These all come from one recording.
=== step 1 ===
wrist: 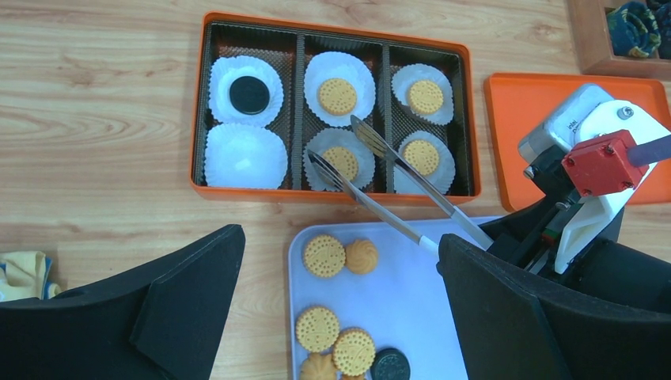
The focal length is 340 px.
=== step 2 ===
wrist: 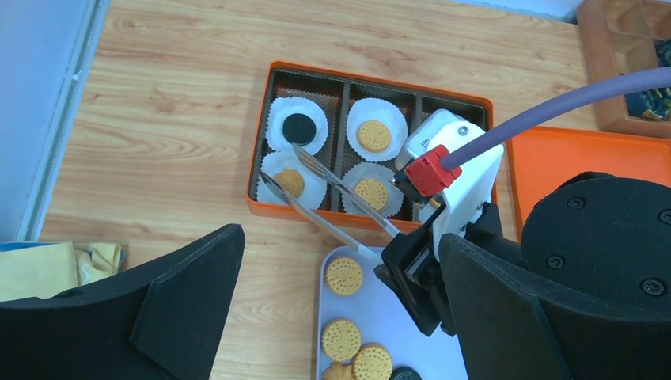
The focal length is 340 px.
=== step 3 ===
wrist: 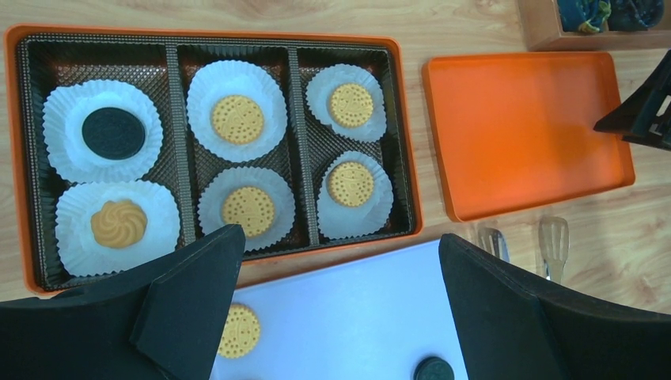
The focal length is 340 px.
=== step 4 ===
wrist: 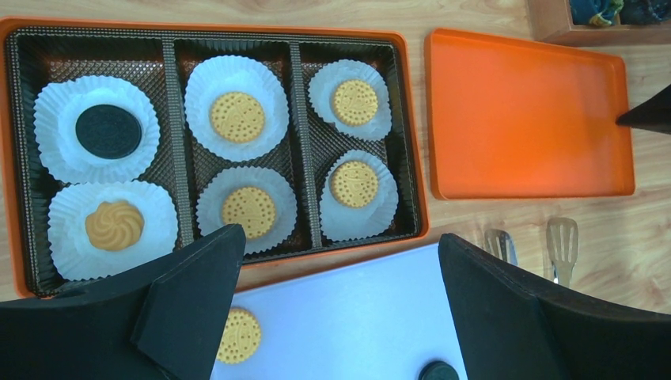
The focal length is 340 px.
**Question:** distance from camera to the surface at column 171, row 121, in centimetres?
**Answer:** 27.3 cm

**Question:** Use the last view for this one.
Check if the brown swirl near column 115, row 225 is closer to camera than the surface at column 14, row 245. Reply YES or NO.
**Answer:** NO

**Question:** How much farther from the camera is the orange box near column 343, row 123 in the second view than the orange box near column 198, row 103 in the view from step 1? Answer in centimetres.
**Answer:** 10.0 cm

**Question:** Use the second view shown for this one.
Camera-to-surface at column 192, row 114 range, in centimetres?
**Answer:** 46.9 cm

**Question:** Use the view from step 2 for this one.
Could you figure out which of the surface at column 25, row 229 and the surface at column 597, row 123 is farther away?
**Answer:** the surface at column 597, row 123

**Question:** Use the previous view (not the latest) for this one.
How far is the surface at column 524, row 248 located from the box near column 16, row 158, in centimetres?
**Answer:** 51.9 cm

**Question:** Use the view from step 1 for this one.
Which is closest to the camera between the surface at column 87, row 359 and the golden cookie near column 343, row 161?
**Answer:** the surface at column 87, row 359

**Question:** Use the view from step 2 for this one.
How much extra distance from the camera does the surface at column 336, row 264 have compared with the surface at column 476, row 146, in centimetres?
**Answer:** 28.0 cm

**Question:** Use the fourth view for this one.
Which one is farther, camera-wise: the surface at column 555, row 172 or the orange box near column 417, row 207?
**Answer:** the surface at column 555, row 172

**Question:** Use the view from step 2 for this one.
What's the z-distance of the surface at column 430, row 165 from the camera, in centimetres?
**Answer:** 16.9 cm

